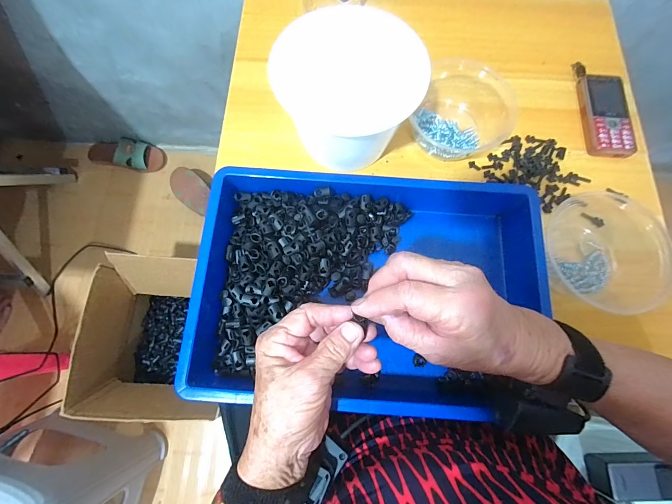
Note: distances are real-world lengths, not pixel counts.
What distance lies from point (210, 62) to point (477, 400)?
0.803 metres

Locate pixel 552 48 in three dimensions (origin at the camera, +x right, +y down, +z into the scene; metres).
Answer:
(0.341, -0.322, 0.505)

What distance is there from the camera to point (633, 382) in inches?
9.47

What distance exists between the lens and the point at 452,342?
0.757 ft

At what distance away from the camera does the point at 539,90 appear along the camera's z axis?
48.5 cm

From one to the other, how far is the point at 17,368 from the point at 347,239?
2.806 feet

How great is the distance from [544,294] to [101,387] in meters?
0.833

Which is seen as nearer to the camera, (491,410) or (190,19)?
(491,410)

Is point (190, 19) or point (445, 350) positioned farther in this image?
point (190, 19)

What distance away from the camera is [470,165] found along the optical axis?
443 mm

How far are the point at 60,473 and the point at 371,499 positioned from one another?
672mm

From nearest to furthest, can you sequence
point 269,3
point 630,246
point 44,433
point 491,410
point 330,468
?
1. point 330,468
2. point 491,410
3. point 630,246
4. point 269,3
5. point 44,433

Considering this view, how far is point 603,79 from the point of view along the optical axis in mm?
464

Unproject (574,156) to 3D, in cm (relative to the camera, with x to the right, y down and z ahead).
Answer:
(33.2, -13.3, 44.5)

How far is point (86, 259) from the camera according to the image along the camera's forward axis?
0.913 meters

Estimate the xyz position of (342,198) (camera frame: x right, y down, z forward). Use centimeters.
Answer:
(0.8, -6.4, 38.1)

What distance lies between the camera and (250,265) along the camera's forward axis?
0.361 metres

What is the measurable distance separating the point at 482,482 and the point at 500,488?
0.013 meters

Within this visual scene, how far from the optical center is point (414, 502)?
9.73 inches

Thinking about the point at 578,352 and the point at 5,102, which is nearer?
the point at 578,352

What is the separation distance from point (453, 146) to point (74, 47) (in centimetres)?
81.3

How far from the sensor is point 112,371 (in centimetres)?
71.8

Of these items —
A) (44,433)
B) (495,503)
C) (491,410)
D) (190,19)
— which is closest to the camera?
(495,503)
